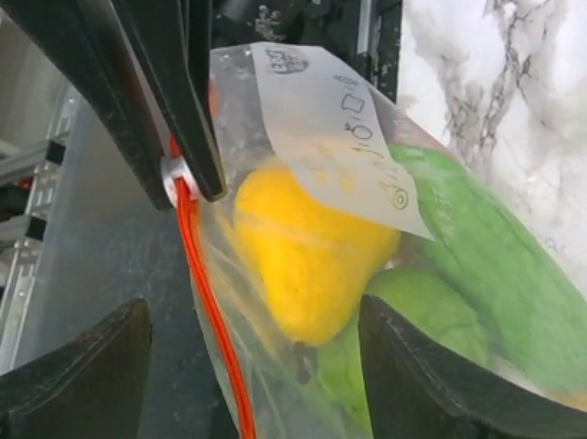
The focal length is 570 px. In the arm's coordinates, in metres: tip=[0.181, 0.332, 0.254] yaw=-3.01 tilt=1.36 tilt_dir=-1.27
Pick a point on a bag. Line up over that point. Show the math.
Bag: at (348, 203)
Spot straight below the gripper: (527, 404)
Gap right in the picture ≈ 0.006 m, ignoring height (the point only appears left of the landing spot because of the viewpoint)
Gap up in the picture ≈ 0.047 m
Picture right, in the arm's axes = (cos(yaw), sin(yaw)) = (cos(-3.01), sin(-3.01)) = (-0.991, -0.131)
Picture up, in the arm's axes = (-sin(yaw), cos(yaw)) = (0.131, -0.991)
Move = gap right × picture right + gap up × picture up = 0.006 × (-0.991, -0.131) + 0.047 × (0.131, -0.991) = (0.000, -0.047) m
Goal = tip + move = (0.181, 0.332) + (0.000, -0.047) = (0.181, 0.285) m
Distance to move = √(0.000² + (-0.047)²) = 0.047 m
Lined up to begin with (within 0.02 m)? 0.047 ≥ 0.02, so no
